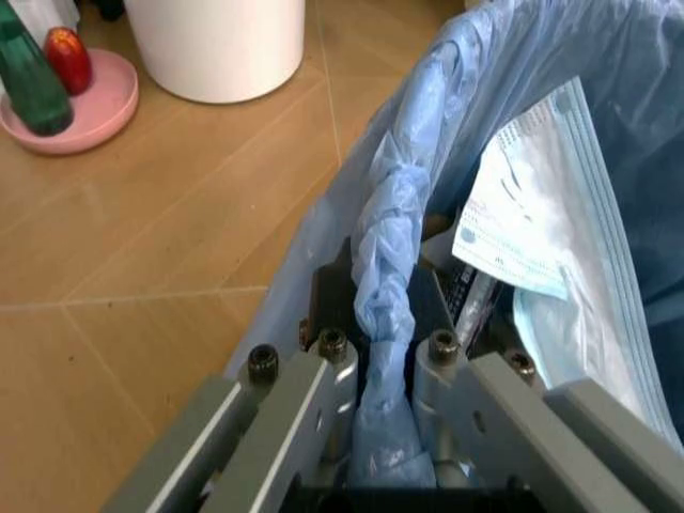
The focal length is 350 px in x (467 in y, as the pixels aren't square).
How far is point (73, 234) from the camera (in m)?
0.508
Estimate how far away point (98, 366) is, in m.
0.426
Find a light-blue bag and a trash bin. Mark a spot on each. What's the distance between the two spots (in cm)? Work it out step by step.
Light-blue bag: at (504, 53), depth ≈ 15.3 cm
Trash bin: at (212, 50), depth ≈ 59.8 cm
Difference in the image plane ≈ 35.8 cm
Depth difference = 59.8 - 15.3 = 44.5 cm
Distance = √(difference in the image plane² + depth difference²) = √(35.8² + 44.5²) = 57.1 cm
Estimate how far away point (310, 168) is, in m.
0.616
